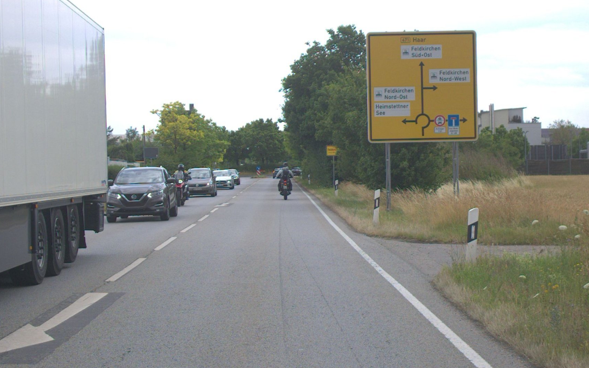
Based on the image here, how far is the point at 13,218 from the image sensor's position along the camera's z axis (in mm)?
13204

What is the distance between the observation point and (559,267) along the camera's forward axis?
15.2 m

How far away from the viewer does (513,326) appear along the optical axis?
10.4 metres

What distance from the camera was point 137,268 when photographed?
17408 millimetres

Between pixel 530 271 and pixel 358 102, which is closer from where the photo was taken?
pixel 530 271

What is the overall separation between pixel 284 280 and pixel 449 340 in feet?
17.6

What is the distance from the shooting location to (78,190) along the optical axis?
1708 centimetres

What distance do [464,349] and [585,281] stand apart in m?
4.21

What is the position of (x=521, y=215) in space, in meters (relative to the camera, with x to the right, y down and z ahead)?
(5.07, 0.70, 26.44)

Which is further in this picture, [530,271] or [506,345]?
[530,271]

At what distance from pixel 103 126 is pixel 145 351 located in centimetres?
1033

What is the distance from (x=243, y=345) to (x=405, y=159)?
3301 centimetres

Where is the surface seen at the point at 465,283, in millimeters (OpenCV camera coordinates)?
(2035, 1175, 14150)

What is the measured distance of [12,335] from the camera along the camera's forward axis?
10681 millimetres

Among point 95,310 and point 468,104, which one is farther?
point 468,104

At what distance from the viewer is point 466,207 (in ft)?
88.5

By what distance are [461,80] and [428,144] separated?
511 cm

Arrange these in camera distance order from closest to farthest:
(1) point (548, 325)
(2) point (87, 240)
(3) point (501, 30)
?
(1) point (548, 325)
(2) point (87, 240)
(3) point (501, 30)

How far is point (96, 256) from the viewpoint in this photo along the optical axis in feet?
65.7

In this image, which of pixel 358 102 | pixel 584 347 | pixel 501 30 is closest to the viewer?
pixel 584 347

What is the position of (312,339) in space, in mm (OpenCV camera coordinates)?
(159, 1347, 10324)

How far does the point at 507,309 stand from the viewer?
11471 millimetres

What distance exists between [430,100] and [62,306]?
85.9 feet
